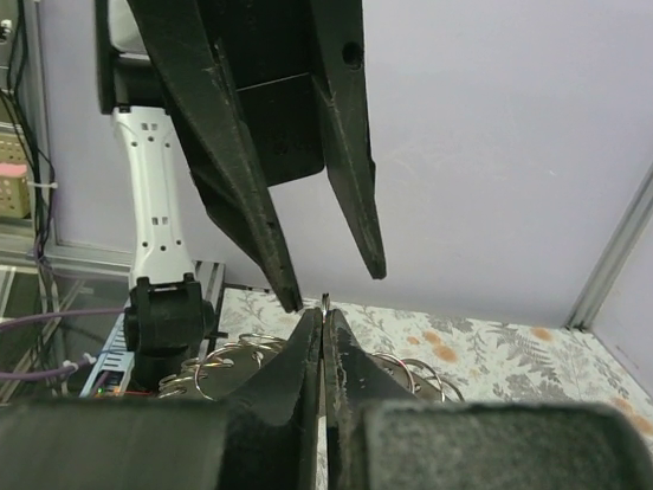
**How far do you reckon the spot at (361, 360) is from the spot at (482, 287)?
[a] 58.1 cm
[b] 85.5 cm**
b

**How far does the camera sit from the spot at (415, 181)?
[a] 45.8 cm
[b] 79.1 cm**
b

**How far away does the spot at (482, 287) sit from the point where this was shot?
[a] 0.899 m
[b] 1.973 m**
a

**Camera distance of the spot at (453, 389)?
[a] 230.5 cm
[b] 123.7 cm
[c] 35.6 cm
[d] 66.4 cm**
d

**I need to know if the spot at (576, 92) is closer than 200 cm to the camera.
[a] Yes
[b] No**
a

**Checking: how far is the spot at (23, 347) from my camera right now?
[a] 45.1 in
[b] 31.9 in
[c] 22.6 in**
c

